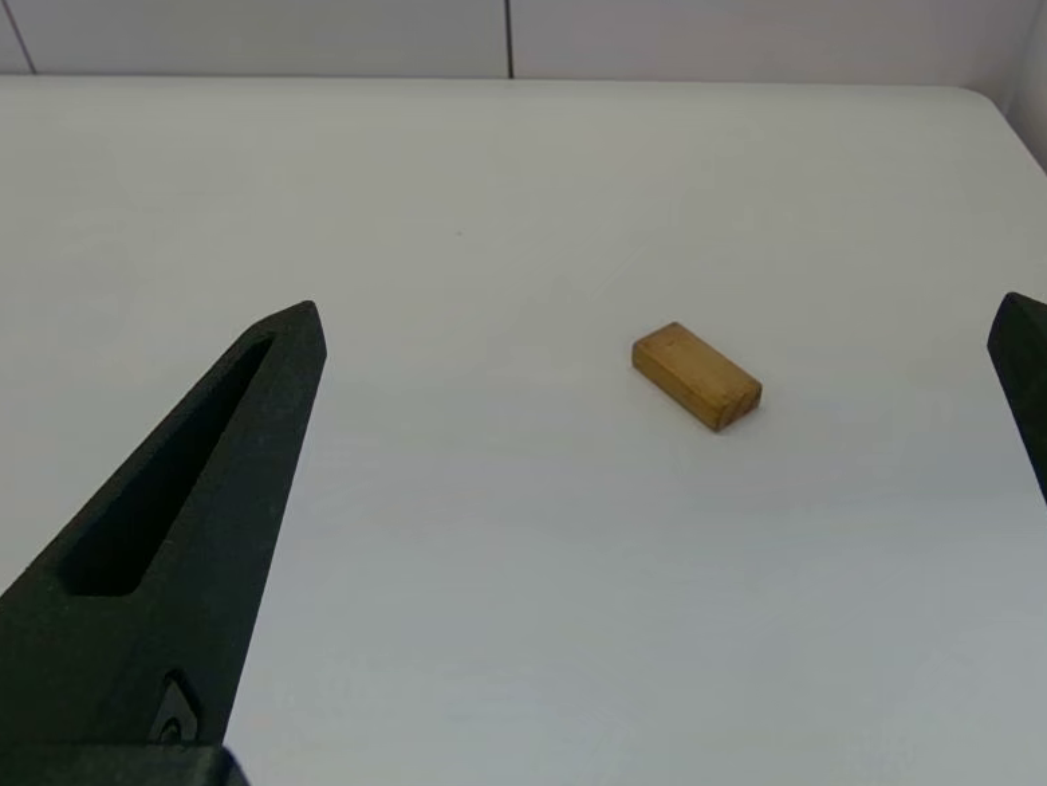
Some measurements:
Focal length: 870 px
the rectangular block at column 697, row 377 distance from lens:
39 cm
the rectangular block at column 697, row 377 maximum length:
6 cm
